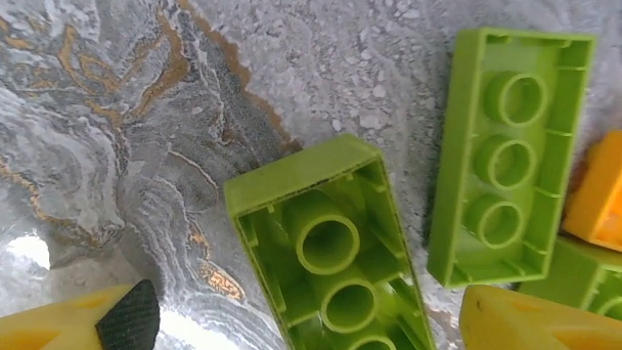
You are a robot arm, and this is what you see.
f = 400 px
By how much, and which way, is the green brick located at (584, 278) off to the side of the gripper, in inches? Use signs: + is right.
2.8

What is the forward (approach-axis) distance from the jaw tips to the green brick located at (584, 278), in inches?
0.4

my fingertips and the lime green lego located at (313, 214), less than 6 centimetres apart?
yes

